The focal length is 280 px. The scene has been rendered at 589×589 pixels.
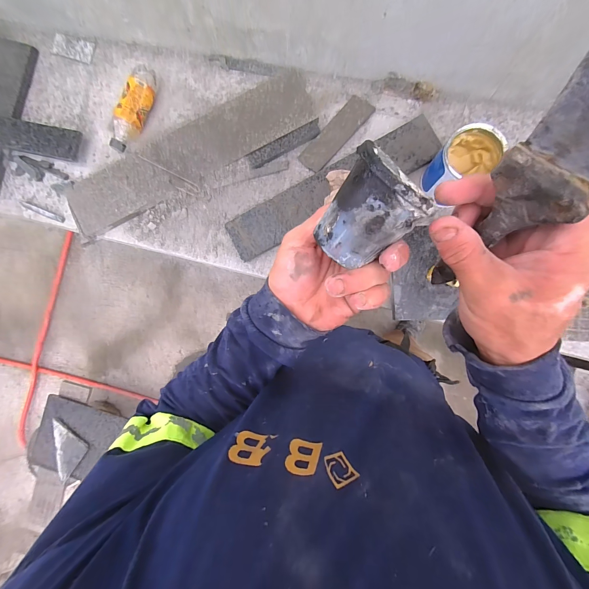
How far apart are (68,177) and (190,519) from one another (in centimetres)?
78.8

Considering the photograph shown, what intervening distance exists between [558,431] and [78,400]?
4.810 feet

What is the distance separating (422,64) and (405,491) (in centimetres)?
70.2

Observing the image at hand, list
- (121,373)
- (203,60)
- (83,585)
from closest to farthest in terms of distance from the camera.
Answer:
1. (83,585)
2. (203,60)
3. (121,373)

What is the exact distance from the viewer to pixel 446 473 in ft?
0.716

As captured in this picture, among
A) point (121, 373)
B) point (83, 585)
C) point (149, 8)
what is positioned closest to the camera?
point (83, 585)

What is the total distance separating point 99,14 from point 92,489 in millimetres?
862

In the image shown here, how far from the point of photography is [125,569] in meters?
0.152

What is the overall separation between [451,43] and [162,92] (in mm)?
590

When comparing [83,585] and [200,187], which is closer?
[83,585]

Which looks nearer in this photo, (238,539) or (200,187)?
(238,539)

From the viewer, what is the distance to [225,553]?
0.495 ft

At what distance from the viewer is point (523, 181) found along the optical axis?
145 millimetres

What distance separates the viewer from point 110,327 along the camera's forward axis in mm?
1400

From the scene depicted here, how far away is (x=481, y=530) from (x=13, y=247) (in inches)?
76.21

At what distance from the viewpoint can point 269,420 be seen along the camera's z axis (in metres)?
0.241

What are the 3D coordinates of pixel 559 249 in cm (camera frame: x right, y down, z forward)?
(14.4, -2.4, 15.5)

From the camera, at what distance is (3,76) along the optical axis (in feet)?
2.134

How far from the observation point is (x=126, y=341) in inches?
54.93

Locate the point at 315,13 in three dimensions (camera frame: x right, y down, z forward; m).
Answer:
(0.036, -0.492, 0.498)

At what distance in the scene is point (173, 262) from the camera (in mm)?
1392

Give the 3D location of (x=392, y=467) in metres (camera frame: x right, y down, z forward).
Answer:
(0.074, 0.131, 0.215)

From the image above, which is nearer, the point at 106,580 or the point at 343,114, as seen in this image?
the point at 106,580
